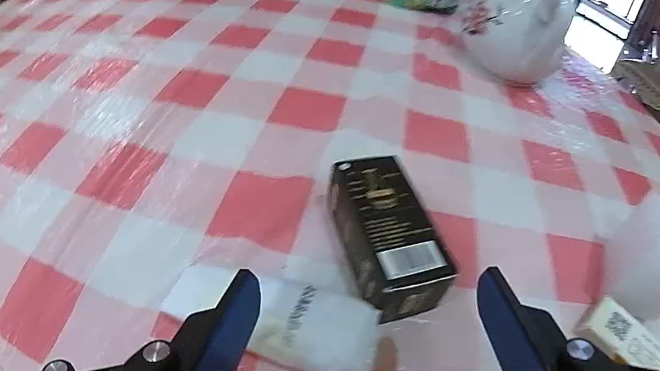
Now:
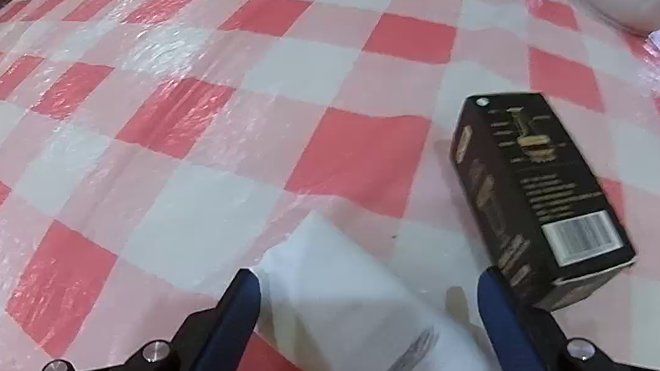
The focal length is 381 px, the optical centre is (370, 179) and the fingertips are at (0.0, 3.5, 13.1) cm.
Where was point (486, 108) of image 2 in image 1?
[346, 171]
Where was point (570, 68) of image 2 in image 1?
[444, 125]
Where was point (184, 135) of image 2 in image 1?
[130, 192]
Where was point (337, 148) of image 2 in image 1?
[244, 202]
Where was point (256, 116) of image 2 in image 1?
[184, 178]
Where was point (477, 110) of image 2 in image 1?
[340, 173]
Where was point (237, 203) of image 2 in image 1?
[172, 245]
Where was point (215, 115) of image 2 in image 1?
[152, 177]
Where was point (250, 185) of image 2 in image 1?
[180, 231]
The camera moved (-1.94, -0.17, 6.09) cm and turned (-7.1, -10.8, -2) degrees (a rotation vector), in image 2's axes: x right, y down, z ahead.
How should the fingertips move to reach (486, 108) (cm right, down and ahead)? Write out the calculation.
In image 1: (346, 171)
Lens distortion: too large to triangulate
Estimated depth ≈ 14.6 cm
Right of the camera ≈ 4.6 cm
Down from the camera ≈ -2.9 cm
Offset = (right, down, depth) - fingertips = (4.6, -2.9, 14.6) - (0.0, 3.5, 13.1) = (4.6, -6.4, 1.5) cm
Between the fingers? no
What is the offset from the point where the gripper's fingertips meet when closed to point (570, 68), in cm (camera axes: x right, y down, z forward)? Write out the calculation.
In image 1: (444, 125)
Lens distortion: too large to triangulate
Estimated depth ≈ 24.1 cm
Right of the camera ≈ 14.5 cm
Down from the camera ≈ -8.1 cm
Offset = (right, down, depth) - fingertips = (14.5, -8.1, 24.1) - (0.0, 3.5, 13.1) = (14.5, -11.6, 11.0) cm
Between the fingers? no
